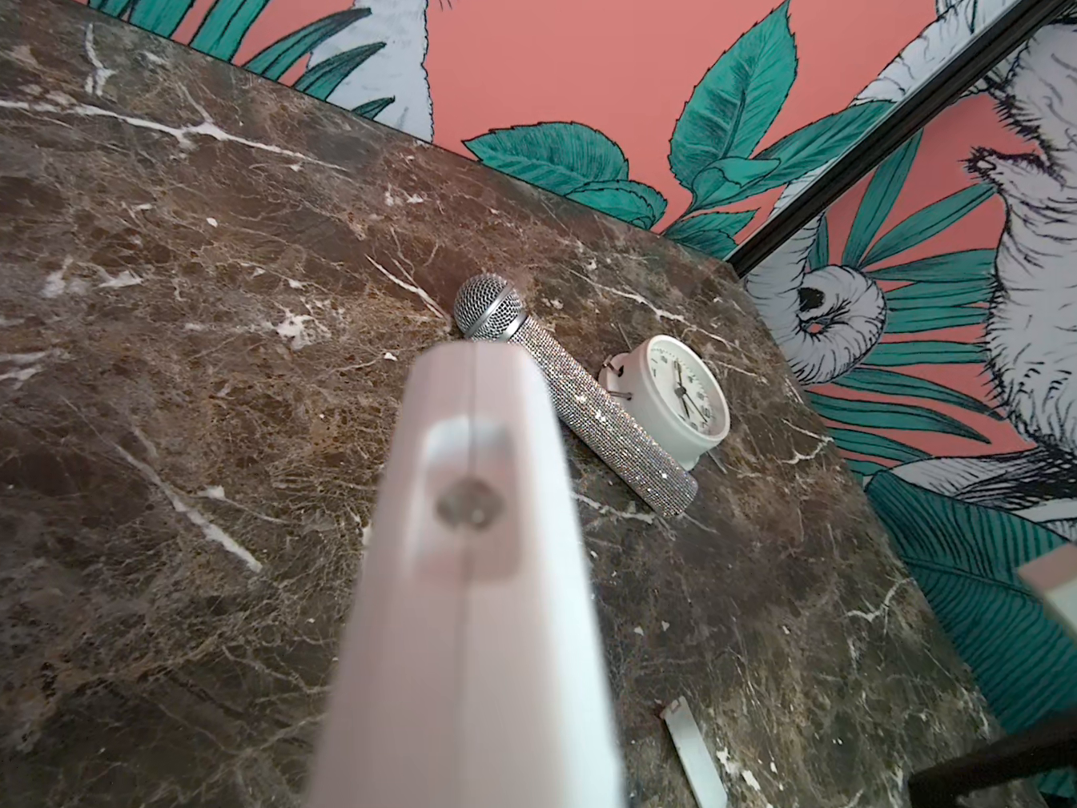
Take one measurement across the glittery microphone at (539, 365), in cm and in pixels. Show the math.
Real span ≈ 23.3 cm
Opposite edges: (463, 284), (679, 514)
Apparent span = √((679 − 463)² + (514 − 284)²) = 316 px
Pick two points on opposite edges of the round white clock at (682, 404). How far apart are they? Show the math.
Real span ≈ 10.2 cm
Opposite edges: (631, 351), (718, 442)
Apparent span = √((718 − 631)² + (442 − 351)²) = 126 px
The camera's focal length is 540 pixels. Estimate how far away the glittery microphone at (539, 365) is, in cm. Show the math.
Depth = focal length × real span / apparent span = 540 × 23.3 / 316 = 39.8 cm
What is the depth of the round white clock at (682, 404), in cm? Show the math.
Depth = focal length × real span / apparent span = 540 × 10.2 / 126 = 43.7 cm
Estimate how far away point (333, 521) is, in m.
0.289
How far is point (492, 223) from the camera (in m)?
0.530
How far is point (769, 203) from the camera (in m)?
0.832
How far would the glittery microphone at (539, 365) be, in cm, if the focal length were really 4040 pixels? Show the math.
Depth = focal length × real span / apparent span = 4040 × 23.3 / 316 = 297.9 cm
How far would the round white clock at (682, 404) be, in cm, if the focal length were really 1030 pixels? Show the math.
Depth = focal length × real span / apparent span = 1030 × 10.2 / 126 = 83.4 cm
